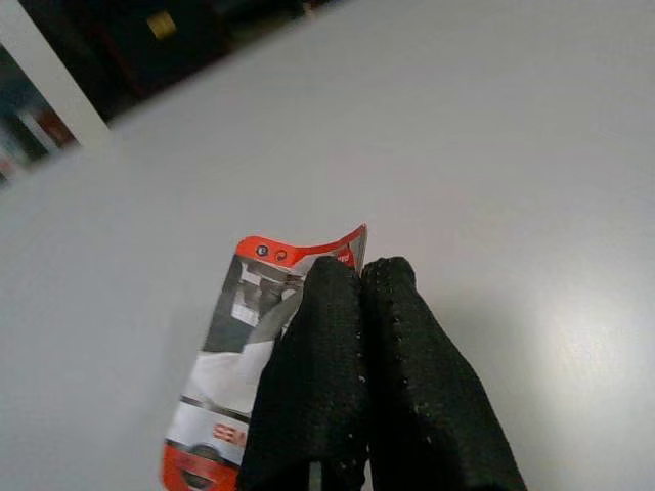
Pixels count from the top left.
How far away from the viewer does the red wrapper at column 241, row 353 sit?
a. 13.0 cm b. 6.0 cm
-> a
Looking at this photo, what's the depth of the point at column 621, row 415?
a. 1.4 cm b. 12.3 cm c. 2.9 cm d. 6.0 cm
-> b
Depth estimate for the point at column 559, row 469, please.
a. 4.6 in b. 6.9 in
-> a
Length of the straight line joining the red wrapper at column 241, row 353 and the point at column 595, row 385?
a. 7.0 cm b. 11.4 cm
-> b
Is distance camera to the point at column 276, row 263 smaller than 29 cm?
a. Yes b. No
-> a
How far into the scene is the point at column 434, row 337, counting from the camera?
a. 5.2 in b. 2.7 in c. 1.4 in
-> b
